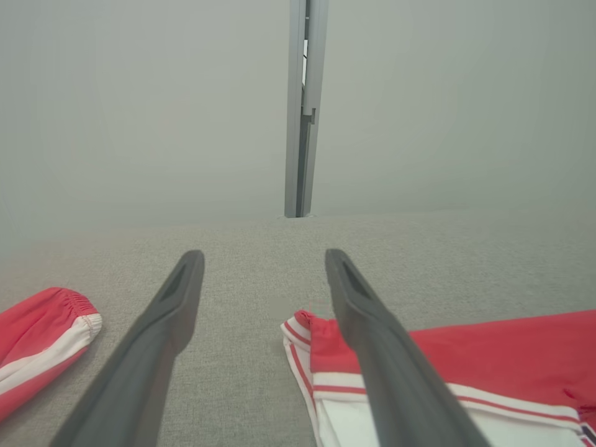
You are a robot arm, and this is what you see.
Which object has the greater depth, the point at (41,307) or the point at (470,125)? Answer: the point at (470,125)
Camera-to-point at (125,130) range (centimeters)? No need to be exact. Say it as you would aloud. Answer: sixty-one centimetres
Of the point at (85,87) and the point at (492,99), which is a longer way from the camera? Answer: the point at (492,99)
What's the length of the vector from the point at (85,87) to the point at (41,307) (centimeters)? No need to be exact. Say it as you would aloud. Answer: fifty-three centimetres
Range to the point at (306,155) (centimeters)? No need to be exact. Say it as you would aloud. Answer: seventy-three centimetres
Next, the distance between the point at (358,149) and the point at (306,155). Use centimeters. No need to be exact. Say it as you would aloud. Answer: twelve centimetres
